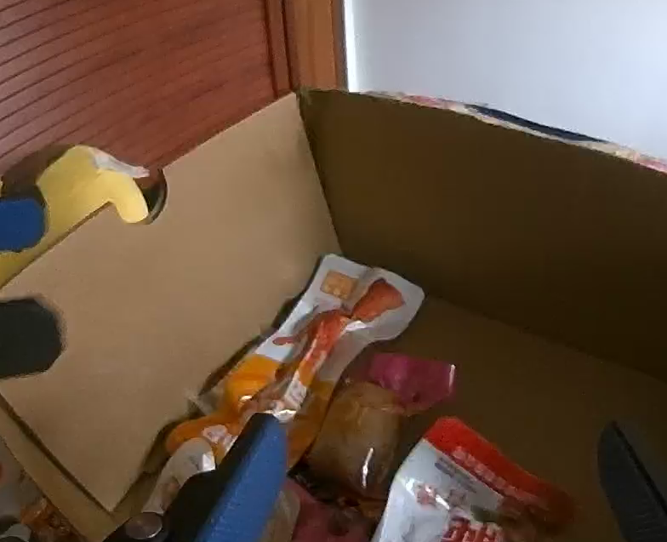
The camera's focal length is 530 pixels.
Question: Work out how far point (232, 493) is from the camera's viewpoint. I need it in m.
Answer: ~0.087 metres

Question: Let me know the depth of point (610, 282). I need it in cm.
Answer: ~23.7 centimetres

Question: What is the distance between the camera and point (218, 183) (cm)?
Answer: ~26.6 centimetres

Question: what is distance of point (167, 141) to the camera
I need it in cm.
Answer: ~90.6 centimetres

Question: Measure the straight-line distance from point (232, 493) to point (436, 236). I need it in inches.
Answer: ~9.0 inches

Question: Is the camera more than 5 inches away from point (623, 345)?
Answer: yes

